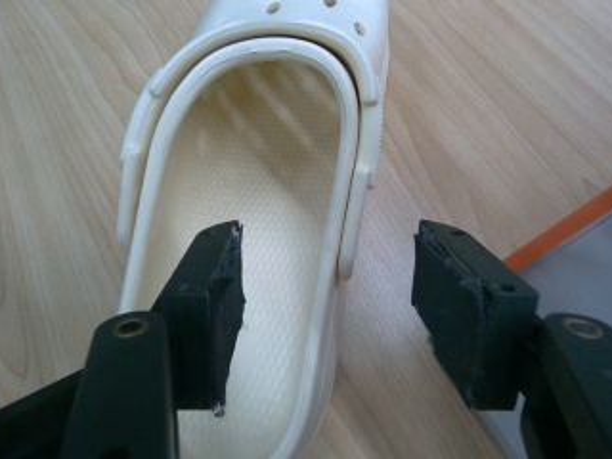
Between the surface at column 387, row 352 and the surface at column 471, row 335, which is at greater depth?
Seen from the camera, of the surface at column 387, row 352 and the surface at column 471, row 335 the further one is the surface at column 387, row 352.
Say the depth of the clog near column 272, row 125. Use centimeters.
From where the picture was taken, the clog near column 272, row 125 is about 20.6 centimeters away.
Distance of the surface at column 549, row 136 relative to the clog near column 272, row 125? Use centimeters.
The distance of the clog near column 272, row 125 from the surface at column 549, row 136 is about 14.9 centimeters.
Looking at this photo, what's the depth of the surface at column 255, row 142? Use centimeters.
The surface at column 255, row 142 sits 20.4 centimeters from the camera.
